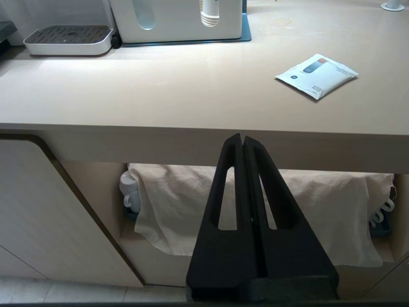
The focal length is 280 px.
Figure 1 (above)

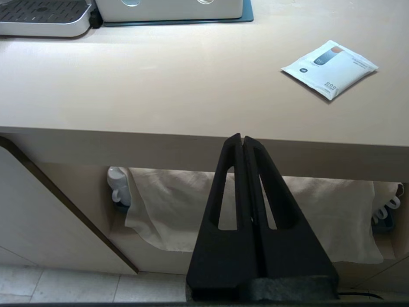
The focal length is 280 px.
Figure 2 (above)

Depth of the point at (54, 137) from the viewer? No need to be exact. 42 cm.
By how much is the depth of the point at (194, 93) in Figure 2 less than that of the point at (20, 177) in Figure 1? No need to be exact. 18 cm.
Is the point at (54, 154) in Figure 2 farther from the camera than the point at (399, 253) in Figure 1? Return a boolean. False
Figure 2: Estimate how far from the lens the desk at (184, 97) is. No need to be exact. 43 cm.
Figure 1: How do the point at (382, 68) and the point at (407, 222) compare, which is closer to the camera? The point at (382, 68).
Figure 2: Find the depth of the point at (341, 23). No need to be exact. 52 cm.
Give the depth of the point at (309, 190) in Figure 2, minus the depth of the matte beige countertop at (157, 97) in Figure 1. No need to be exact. 17 cm.
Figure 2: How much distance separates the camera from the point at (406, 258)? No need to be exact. 71 cm.
